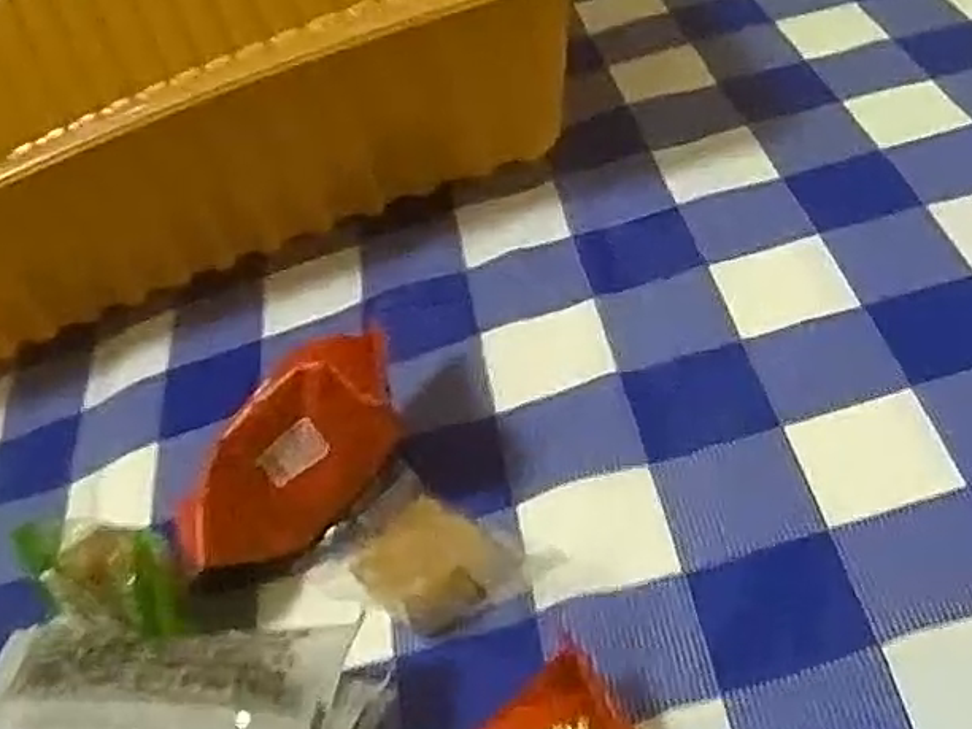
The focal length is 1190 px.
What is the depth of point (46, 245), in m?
0.30
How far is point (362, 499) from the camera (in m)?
0.24
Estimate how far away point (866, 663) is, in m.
0.19
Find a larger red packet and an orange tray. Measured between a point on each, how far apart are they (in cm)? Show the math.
Larger red packet: pixel (315, 435), depth ≈ 22.9 cm
Orange tray: pixel (102, 142), depth ≈ 27.6 cm
Gap in the image plane ≈ 10.1 cm
Depth gap = 27.6 − 22.9 = 4.7 cm
Straight-line distance = √(gap in the image plane² + depth gap²) = √(10.1² + 4.7²) = 11.1 cm
